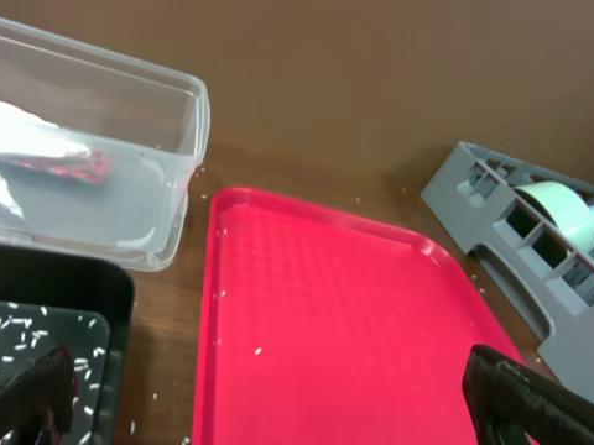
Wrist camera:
### I need the actual distance from the surface at 206,192 to the surface at 124,361, not the on-screen one. I need it in cm. Leave out the unit.
25.4

### I need the actual distance from the surface at 483,319 to the surface at 218,161, not the on-screen one. I need it in cm. Leave out the unit.
34.9

### I need the actual distance from the surface at 262,179 to the surface at 265,53, not the on-screen one. I need it in cm. Leave out the unit.
16.9

### How far is the surface at 124,361 from me, looking through this camera? I need it in cm. Leave out the unit.
20.6

### please estimate depth for the surface at 262,179
I need it in cm. Leave out the unit.
50.7

### The surface at 436,198 is it farther from camera than the surface at 206,192? Answer yes or no.
Yes.

